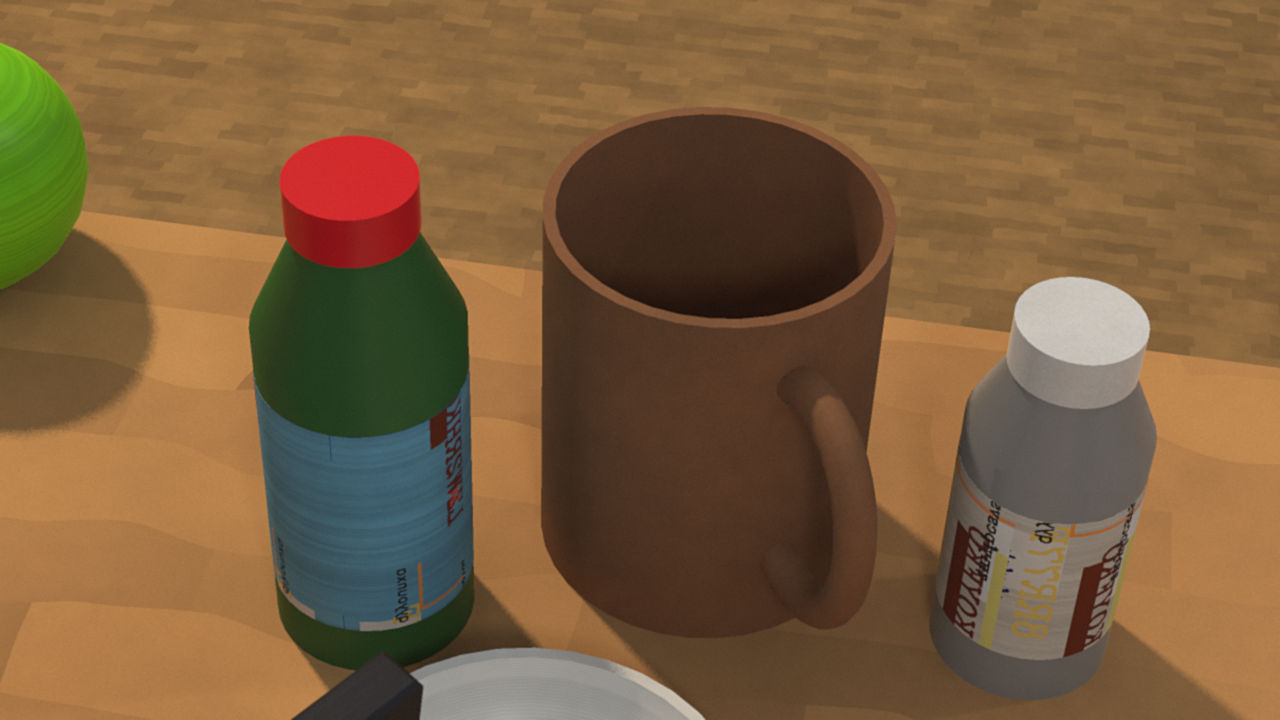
is pixel column 220, row 29 more distant from the lens than the bottle seen at column 1046, row 495
(Y/N)
Answer: Y
If I drew a straight line from the mug seen at column 711, row 405 to the bottle seen at column 1046, row 495, how long would it be?
Answer: 7.8 cm
Need the farther of pixel column 79, row 426 and the mug seen at column 711, row 405 from the camera.
Answer: Pixel column 79, row 426
Give me the range from the camera to pixel column 743, row 104.
Answer: 216.2 cm
Looking at this photo, what's the depth of pixel column 235, row 312?
Answer: 67.7 cm
Does the camera see pixel column 717, row 311 at a greater distance than pixel column 925, row 265? (Y/N)
Answer: N
